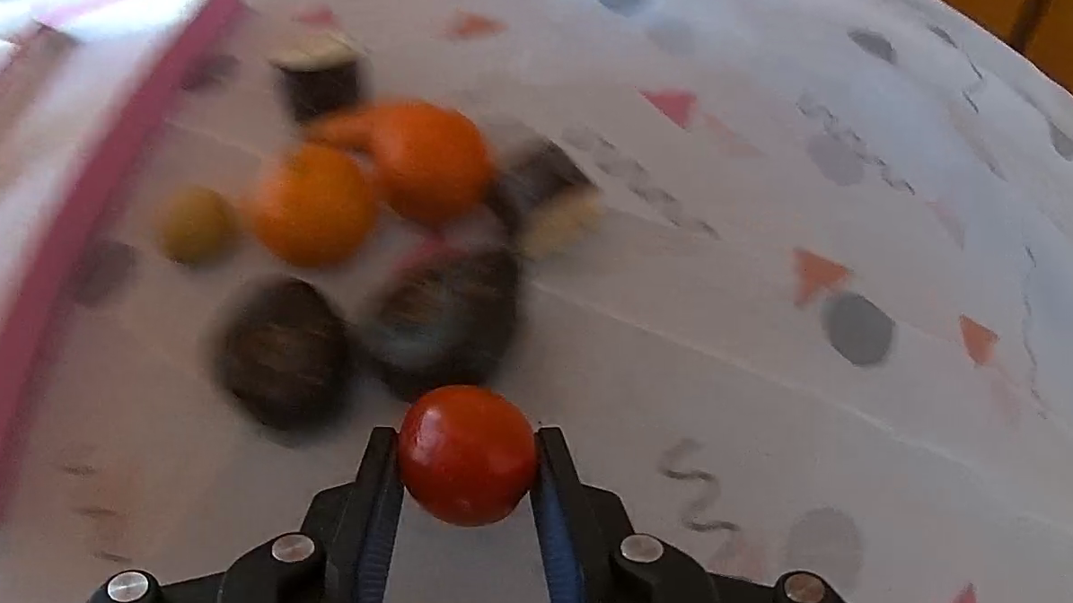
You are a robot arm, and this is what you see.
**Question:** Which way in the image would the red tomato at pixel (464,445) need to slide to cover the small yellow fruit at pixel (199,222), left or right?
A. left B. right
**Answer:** A. left

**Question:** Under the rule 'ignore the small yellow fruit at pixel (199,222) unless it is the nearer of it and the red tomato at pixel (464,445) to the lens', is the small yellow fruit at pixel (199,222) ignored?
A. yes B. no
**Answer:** A. yes

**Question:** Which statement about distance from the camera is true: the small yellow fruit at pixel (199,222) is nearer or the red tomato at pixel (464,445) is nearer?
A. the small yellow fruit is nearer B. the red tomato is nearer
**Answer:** B. the red tomato is nearer

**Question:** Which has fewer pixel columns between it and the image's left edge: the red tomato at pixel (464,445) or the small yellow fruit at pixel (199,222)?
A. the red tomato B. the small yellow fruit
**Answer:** B. the small yellow fruit

